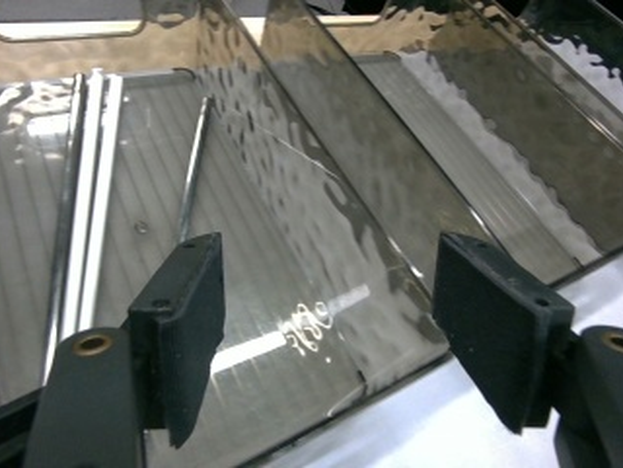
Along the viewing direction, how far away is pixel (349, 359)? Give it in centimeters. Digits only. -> 21.7
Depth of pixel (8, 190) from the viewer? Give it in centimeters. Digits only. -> 21.5
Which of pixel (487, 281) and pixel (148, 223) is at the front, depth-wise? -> pixel (487, 281)
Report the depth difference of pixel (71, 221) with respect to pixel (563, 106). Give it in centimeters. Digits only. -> -8.2
